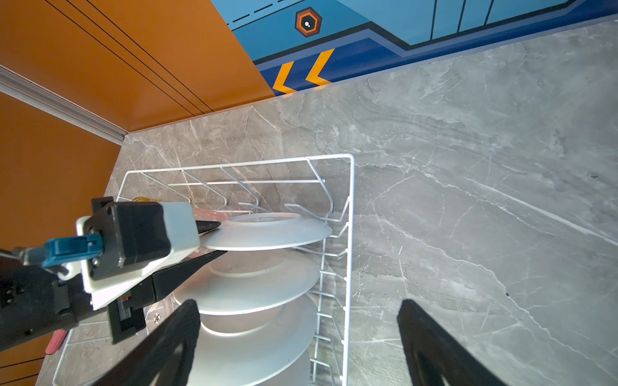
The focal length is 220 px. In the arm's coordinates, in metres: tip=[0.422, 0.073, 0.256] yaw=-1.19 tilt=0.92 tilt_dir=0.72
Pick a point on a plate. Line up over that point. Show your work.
Plate: pixel (248, 282)
Going straight down, the gripper lands at: (369, 288)
Gap right in the picture ≈ -0.107 m
Gap up in the picture ≈ 0.010 m
Picture right, in the arm's axes = (cos(yaw), sin(yaw)) = (cos(-1.19), sin(-1.19)) = (0.372, -0.928)
Picture up, in the arm's axes = (-sin(yaw), cos(yaw)) = (0.928, 0.372)
Move = gap right * picture right + gap up * picture up = -0.107 * (0.372, -0.928) + 0.010 * (0.928, 0.372) = (-0.031, 0.103) m
Goal = tip + move = (0.422, 0.073) + (-0.031, 0.103) = (0.391, 0.176) m
Length of the move = sqrt((-0.031)^2 + 0.103^2) = 0.108 m
Lined up before the move (within 0.02 m)? 0.108 >= 0.02, so no
